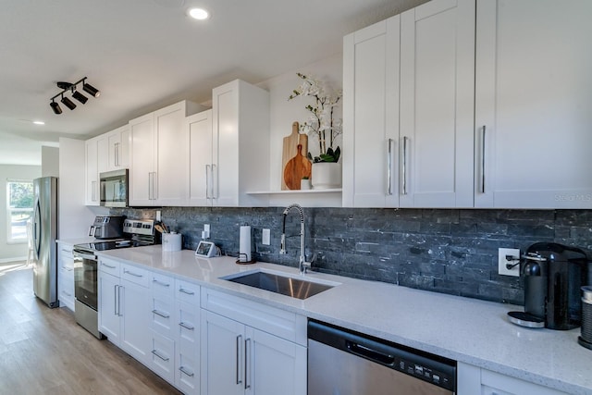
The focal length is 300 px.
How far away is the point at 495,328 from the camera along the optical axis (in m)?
1.18

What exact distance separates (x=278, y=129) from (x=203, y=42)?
83 cm

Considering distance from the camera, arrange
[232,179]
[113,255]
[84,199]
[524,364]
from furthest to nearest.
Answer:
[84,199], [113,255], [232,179], [524,364]

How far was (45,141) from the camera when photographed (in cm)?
501

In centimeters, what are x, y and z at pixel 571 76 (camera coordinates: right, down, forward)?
(97, -43, 107)

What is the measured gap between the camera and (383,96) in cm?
154

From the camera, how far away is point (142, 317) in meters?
2.48

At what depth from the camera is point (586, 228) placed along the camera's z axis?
1.25 m

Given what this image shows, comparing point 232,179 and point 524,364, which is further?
point 232,179

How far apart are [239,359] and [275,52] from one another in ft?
6.43

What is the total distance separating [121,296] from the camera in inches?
107

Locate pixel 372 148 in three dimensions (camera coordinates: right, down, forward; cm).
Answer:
(40, -25, 157)

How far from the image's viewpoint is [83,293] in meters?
3.34

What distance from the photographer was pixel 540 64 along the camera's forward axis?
44.3 inches

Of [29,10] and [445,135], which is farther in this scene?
[29,10]

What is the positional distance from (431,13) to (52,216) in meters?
4.91

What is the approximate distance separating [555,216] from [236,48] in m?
2.01

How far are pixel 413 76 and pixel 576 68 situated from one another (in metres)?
0.59

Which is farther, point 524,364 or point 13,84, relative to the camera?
point 13,84

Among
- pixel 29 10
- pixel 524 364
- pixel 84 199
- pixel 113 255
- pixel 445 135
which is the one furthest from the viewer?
pixel 84 199

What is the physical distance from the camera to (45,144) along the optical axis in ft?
17.1

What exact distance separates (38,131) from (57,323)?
269 centimetres

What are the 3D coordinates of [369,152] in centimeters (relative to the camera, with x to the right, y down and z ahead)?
(38, -24, 158)
